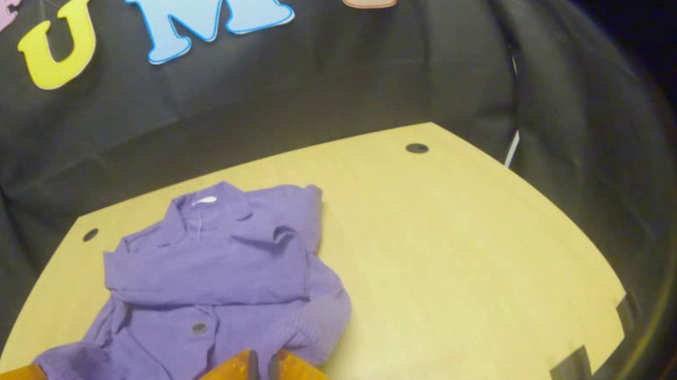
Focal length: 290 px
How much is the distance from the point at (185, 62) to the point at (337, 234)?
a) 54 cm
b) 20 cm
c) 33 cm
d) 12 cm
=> a
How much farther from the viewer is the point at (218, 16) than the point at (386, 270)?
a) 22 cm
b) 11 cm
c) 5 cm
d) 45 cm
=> b
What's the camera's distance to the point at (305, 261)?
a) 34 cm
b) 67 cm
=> a
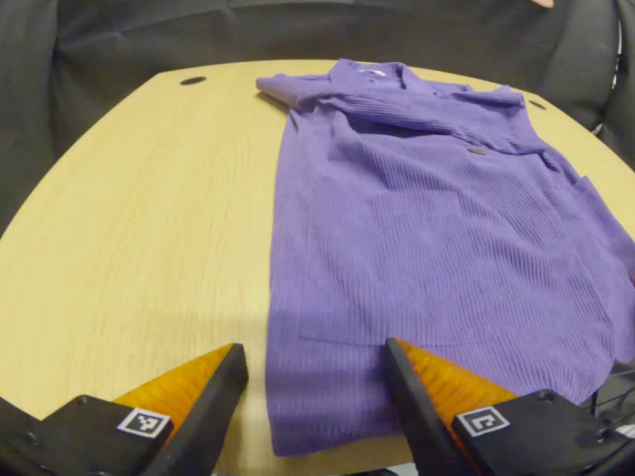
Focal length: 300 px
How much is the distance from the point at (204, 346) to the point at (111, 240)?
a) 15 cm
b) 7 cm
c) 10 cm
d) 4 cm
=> a
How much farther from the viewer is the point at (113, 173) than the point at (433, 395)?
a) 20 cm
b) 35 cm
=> a
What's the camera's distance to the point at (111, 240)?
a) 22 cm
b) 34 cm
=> a
